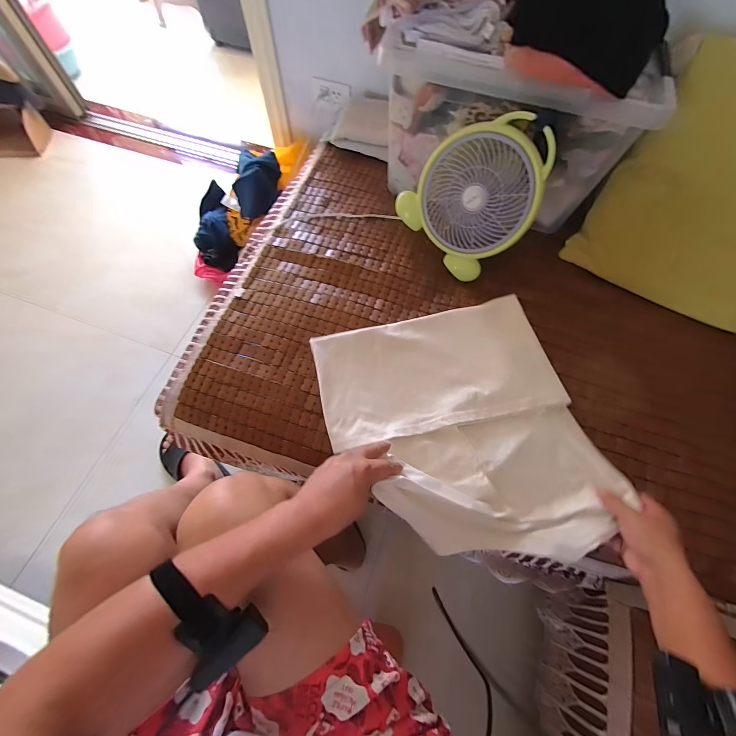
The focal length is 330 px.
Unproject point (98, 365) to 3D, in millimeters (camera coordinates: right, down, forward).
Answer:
(-794, -7, 965)

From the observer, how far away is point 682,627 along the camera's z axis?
0.358 metres

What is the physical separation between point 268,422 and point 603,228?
32.69 inches

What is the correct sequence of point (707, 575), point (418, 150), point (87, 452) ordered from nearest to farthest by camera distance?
1. point (707, 575)
2. point (418, 150)
3. point (87, 452)

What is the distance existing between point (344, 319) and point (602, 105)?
533 mm

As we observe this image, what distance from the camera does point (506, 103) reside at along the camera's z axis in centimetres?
55.3

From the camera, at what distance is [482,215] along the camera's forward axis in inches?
23.42

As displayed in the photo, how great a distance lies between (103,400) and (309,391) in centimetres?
76.4

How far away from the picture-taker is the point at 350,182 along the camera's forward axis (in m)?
0.794

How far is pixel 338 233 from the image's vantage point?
72.6 centimetres

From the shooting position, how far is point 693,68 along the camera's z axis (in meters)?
0.565

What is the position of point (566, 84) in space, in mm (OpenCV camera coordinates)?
(307, -439, 505)

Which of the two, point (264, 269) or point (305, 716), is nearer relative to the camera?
point (305, 716)

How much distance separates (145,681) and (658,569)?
1.782 ft

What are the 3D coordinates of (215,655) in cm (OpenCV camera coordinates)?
(-14.3, 26.9, 30.7)

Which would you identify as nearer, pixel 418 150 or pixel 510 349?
pixel 510 349

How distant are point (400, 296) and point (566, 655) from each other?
72.1 centimetres

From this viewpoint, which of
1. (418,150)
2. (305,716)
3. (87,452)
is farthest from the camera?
(87,452)

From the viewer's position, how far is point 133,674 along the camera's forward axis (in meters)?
0.256

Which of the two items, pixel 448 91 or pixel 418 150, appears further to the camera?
pixel 418 150

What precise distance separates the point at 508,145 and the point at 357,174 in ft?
1.293

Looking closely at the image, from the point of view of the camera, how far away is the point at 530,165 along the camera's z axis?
527 mm

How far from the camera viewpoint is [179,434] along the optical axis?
0.624 m
